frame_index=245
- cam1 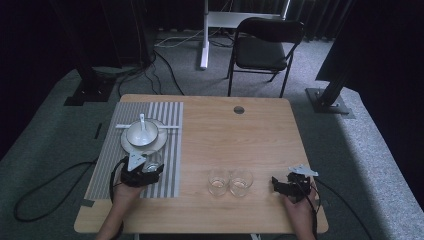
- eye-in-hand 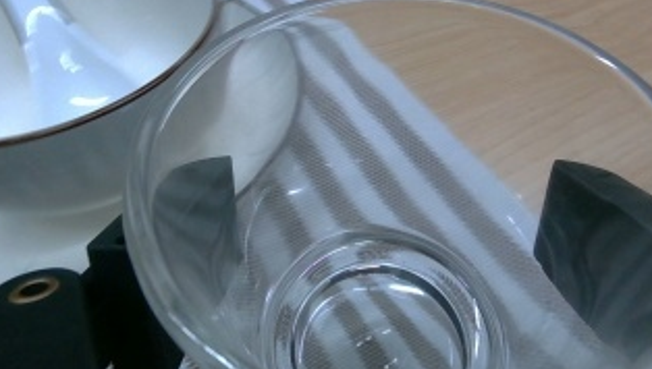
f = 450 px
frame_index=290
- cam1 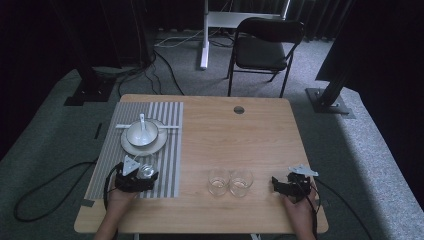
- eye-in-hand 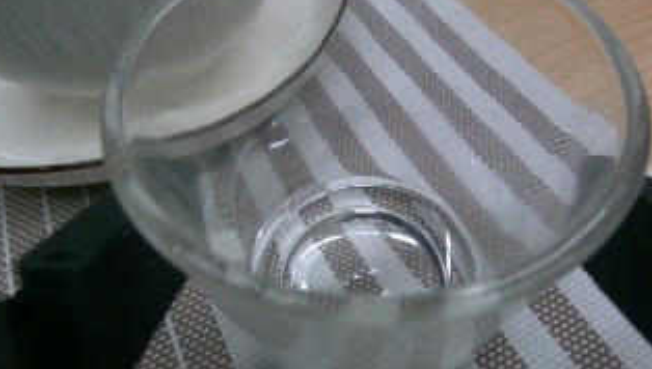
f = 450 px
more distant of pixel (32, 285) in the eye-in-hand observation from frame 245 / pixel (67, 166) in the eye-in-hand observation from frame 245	pixel (67, 166) in the eye-in-hand observation from frame 245
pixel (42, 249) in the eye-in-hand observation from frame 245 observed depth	174 mm
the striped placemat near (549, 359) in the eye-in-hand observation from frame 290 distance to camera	120 mm
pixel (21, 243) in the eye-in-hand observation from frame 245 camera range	176 mm
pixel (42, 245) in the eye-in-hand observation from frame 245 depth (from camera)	175 mm
